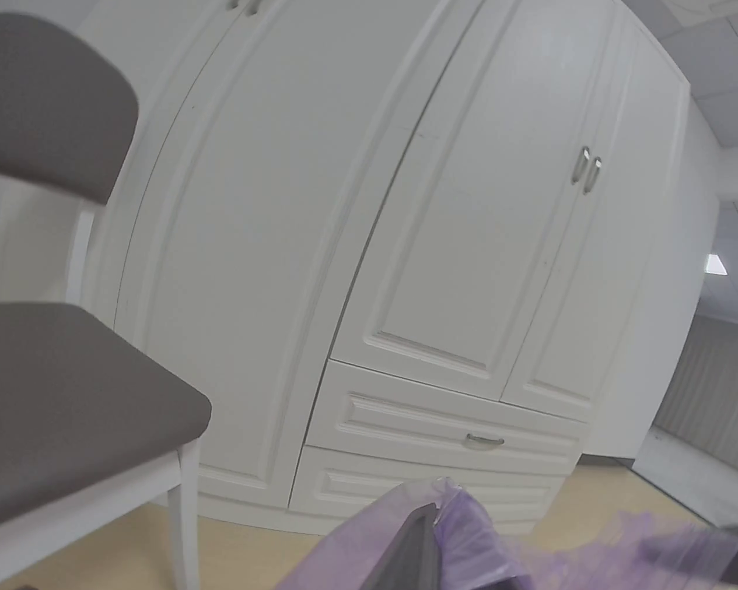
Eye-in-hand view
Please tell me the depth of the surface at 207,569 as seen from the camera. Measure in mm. 412
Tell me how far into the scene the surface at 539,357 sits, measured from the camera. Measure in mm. 626
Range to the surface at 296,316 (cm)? 53.6
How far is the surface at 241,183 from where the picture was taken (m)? 0.503
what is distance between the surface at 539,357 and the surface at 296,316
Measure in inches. 21.4
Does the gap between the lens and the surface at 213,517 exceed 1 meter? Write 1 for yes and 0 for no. 0
